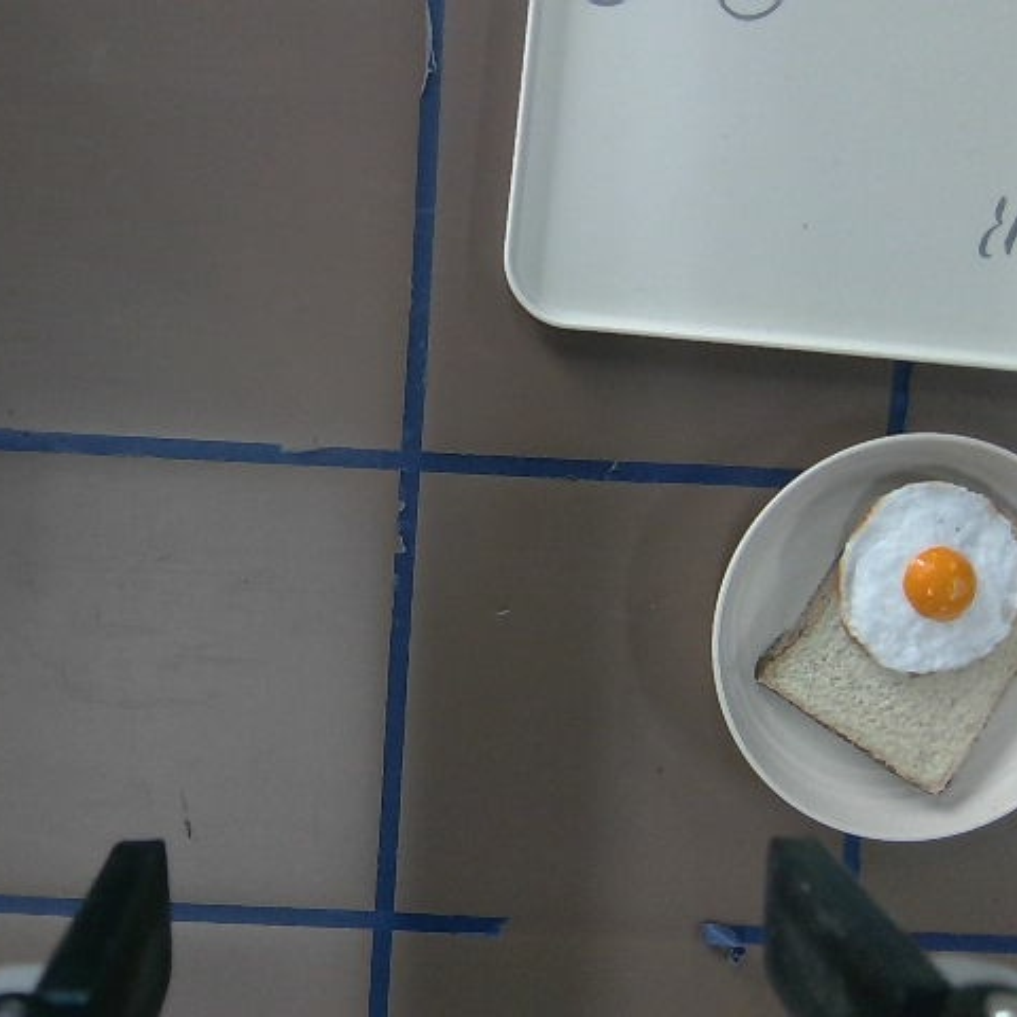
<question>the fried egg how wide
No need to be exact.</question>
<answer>9 centimetres</answer>
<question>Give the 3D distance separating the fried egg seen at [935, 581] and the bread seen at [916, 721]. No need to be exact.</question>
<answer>7 centimetres</answer>
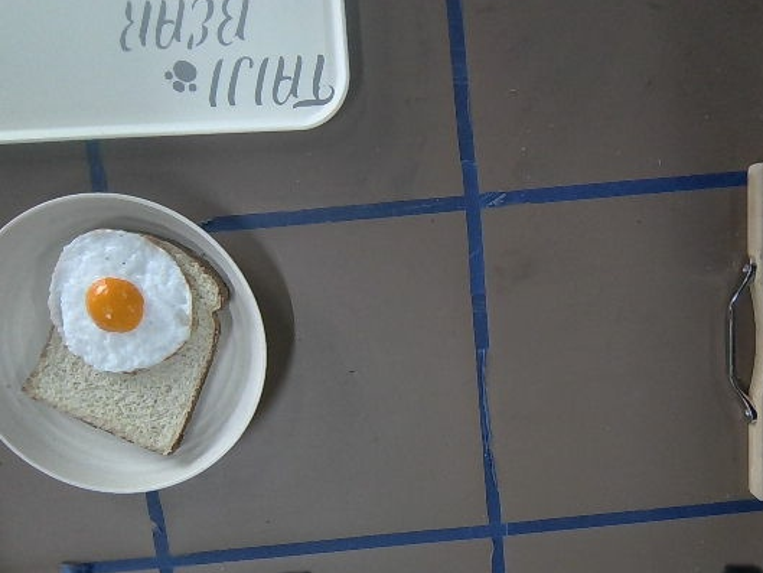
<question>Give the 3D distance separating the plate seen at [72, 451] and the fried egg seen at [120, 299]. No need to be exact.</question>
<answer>12 centimetres</answer>
